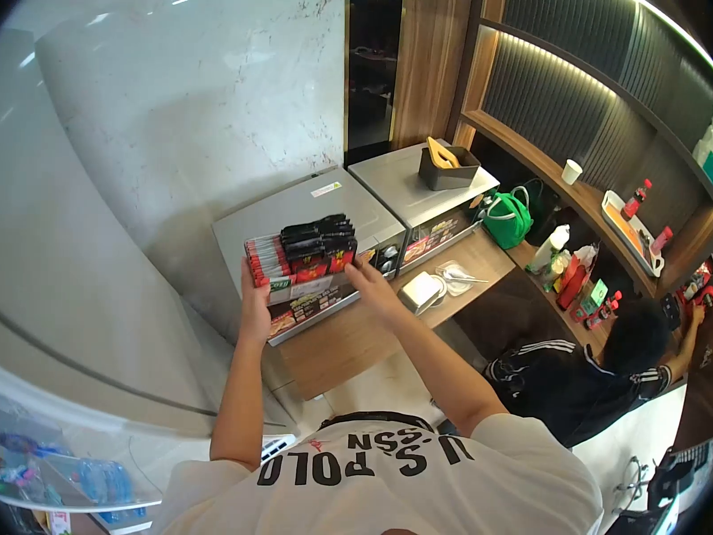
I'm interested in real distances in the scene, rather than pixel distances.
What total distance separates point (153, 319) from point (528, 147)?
4.534 ft

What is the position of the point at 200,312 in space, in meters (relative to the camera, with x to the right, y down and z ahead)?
(-0.649, 0.190, 0.994)

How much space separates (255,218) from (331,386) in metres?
1.66

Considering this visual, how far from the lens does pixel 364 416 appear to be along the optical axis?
57.0 cm

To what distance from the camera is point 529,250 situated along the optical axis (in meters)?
1.13

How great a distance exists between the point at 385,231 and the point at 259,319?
1.476 feet

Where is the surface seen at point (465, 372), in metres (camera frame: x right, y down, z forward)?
(0.182, 0.174, 0.404)

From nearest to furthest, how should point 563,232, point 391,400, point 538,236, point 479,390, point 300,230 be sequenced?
point 479,390 → point 300,230 → point 563,232 → point 538,236 → point 391,400

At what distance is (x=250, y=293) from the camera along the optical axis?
0.43 metres

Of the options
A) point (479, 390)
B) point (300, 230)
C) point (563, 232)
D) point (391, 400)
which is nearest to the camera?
point (479, 390)

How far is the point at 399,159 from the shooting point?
3.264 ft

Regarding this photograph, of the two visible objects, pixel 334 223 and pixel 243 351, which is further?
pixel 334 223

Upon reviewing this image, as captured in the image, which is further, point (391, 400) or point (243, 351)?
point (391, 400)

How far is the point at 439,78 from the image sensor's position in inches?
32.70

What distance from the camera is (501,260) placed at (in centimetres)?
107.9

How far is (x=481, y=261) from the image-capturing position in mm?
1044

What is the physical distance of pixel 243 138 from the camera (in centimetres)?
67.2

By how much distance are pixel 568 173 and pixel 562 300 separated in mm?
528

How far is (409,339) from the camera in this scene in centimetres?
44.8

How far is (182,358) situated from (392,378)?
4.024 feet

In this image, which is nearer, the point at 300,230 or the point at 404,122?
the point at 300,230

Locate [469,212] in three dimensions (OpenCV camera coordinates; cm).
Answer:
(42.7, -20.5, 95.1)

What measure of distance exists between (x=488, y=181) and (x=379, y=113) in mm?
1170
